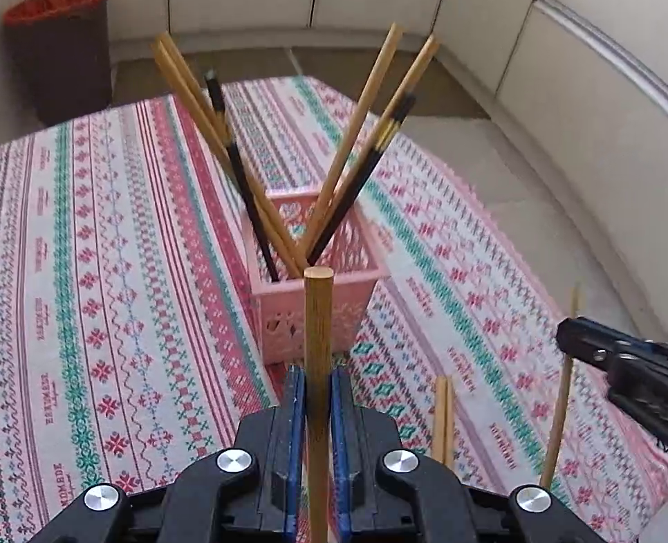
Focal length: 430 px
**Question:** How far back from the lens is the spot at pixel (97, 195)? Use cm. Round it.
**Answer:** 37 cm.

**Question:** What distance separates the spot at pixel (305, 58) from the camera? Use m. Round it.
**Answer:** 1.12 m.

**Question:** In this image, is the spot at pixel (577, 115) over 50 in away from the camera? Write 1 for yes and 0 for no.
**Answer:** 0

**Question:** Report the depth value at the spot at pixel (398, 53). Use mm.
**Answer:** 1232 mm.

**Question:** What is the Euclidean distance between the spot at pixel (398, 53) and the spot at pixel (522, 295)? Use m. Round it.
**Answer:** 1.12 m.

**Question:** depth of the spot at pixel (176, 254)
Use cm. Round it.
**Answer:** 35 cm.

